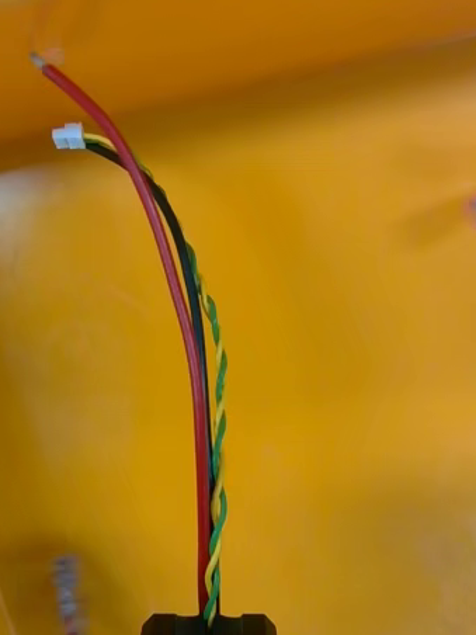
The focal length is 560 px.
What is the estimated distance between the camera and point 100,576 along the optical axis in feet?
0.521

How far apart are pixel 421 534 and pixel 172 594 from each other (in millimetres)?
75

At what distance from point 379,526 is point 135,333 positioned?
0.086m

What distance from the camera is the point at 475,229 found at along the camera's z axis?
13.4 cm

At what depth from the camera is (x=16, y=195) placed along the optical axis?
0.444 feet

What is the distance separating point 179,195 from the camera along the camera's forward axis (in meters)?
0.135

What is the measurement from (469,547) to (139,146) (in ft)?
0.452

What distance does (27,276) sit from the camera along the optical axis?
0.459 ft

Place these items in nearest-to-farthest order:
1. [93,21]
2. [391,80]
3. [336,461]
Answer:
[93,21] → [391,80] → [336,461]

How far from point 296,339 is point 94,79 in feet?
0.244

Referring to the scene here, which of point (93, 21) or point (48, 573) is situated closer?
point (93, 21)

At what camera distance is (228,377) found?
144mm

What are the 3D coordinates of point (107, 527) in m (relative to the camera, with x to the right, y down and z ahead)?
(-0.038, 0.061, 0.155)

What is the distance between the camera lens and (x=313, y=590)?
0.158m

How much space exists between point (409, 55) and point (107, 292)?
0.088m

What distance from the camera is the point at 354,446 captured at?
0.483 ft

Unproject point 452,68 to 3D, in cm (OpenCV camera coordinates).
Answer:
(4.7, -5.4, 12.7)

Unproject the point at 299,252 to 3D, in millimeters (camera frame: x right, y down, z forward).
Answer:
(15, -16, 137)

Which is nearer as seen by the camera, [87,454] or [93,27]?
[93,27]

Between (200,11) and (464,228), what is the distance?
0.080 meters

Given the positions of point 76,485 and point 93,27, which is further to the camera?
point 76,485

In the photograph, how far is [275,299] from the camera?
0.139 m

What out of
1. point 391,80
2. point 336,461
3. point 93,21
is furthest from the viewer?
point 336,461
